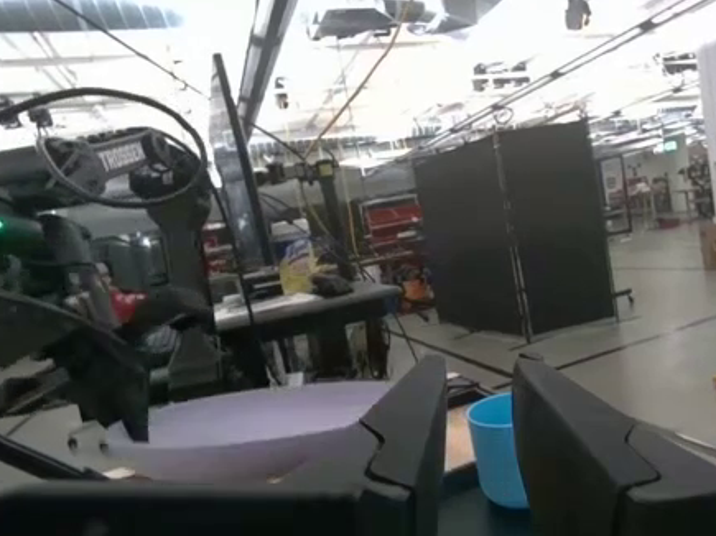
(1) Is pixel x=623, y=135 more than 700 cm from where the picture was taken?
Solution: No
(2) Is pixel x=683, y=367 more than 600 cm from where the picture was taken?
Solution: No
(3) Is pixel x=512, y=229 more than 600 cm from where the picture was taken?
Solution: No
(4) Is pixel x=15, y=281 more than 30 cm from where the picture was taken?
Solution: Yes
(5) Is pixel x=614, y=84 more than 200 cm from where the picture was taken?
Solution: Yes
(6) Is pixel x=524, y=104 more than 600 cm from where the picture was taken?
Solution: No
